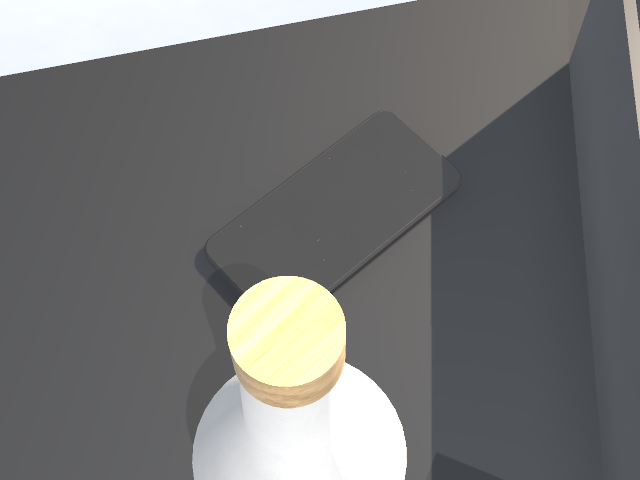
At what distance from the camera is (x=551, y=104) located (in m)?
0.644

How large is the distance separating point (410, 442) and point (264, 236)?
149mm

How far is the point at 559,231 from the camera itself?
0.601 m

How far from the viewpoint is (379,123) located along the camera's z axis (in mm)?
628

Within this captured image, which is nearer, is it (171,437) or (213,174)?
(171,437)

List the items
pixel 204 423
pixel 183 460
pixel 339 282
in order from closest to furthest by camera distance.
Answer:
pixel 204 423 → pixel 183 460 → pixel 339 282

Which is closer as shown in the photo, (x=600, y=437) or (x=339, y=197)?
(x=600, y=437)

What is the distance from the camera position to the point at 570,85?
2.135ft

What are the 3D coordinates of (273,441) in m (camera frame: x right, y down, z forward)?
(-0.013, 0.058, 0.286)

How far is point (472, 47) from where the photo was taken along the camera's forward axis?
666 millimetres

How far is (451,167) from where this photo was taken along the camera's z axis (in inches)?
24.12

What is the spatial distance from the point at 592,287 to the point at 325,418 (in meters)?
0.335

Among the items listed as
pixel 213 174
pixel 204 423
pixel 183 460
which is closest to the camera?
pixel 204 423

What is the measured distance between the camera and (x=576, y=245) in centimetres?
59.6

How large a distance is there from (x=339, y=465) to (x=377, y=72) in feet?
1.298

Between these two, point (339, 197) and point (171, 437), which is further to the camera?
point (339, 197)

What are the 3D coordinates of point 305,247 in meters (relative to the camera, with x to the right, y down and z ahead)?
(-0.009, 0.004, 0.588)

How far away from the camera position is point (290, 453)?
292 millimetres

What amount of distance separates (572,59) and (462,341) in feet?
0.694

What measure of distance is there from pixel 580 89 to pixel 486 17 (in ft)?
0.309

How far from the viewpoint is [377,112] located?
0.633 m

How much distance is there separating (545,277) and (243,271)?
0.586ft

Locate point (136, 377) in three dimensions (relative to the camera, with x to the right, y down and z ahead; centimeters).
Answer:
(-10.4, 7.8, 56.0)
